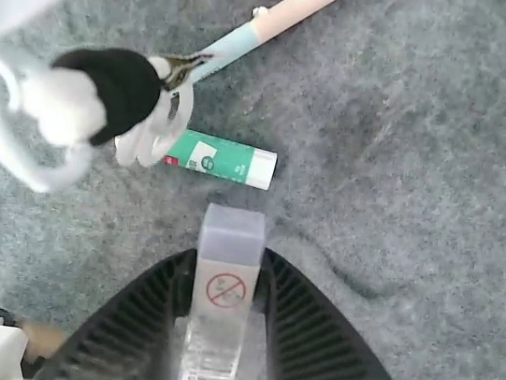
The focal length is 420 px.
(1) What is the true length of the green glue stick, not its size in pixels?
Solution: It's about 5.2 centimeters long.
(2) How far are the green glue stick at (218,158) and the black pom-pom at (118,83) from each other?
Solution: Best guess: 9.9 centimeters.
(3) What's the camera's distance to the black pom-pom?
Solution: 11.8 centimeters from the camera.
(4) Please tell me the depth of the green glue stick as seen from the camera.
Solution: Approximately 21.4 centimeters.
